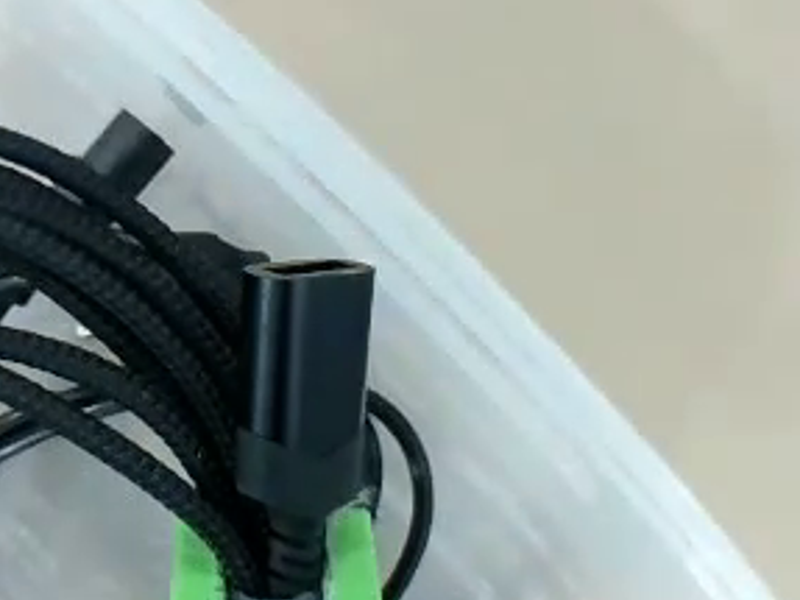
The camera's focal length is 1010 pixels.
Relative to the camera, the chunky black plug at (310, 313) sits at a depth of 129 mm.
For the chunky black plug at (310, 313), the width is 17 mm.
